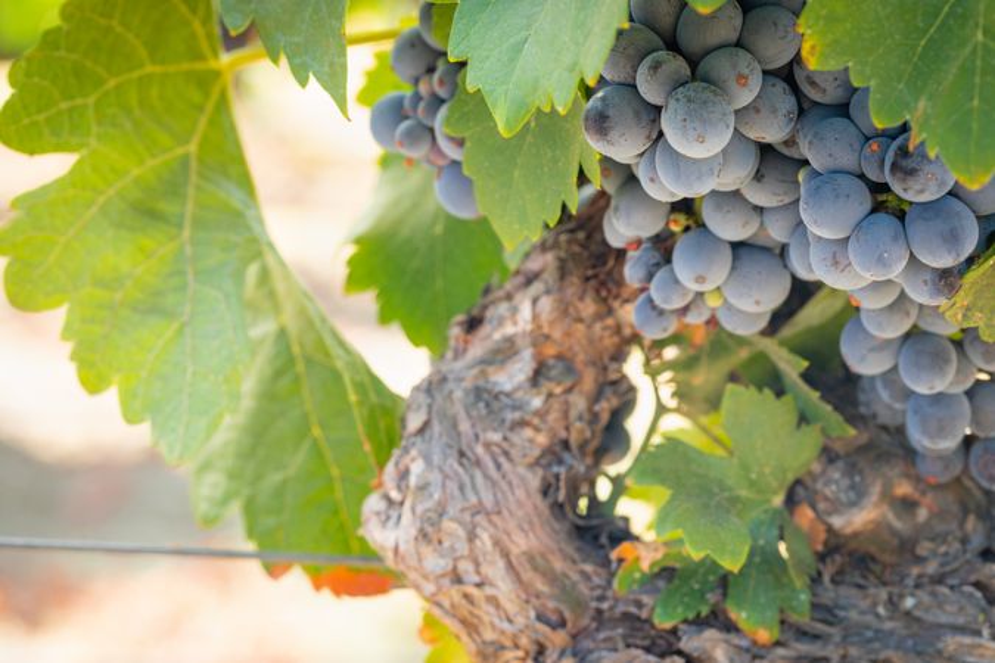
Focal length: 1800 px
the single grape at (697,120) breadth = 0.013 meters
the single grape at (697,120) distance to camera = 0.312 meters
